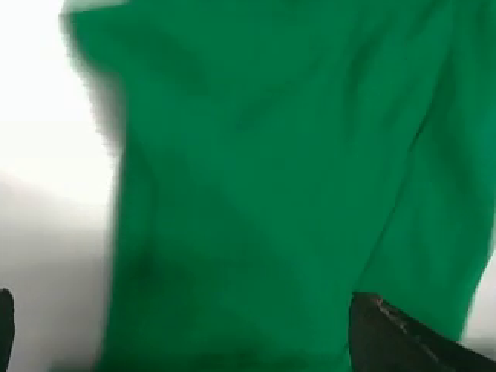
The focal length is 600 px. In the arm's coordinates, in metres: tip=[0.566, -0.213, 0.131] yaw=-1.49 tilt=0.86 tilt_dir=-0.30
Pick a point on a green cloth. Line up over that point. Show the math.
Green cloth: at (303, 247)
Going straight down, the gripper lands at: (88, 252)
Error right in the image: about 0.094 m
Error up in the image: about -0.002 m
Image right, in the arm's axes = (cos(yaw), sin(yaw)) = (cos(-1.49), sin(-1.49)) = (0.081, -0.997)
Image up, in the arm's axes = (-sin(yaw), cos(yaw)) = (0.997, 0.081)
Move = error right * image right + error up * image up = 0.094 * (0.081, -0.997) + (-0.002) * (0.997, 0.081) = (0.006, -0.094) m
Target = tip + move = (0.566, -0.213) + (0.006, -0.094) = (0.572, -0.307) m
Distance to move = sqrt(0.006^2 + (-0.094)^2) = 0.094 m
Lined up before the move (within 0.02 m)? 0.094 >= 0.02, so no
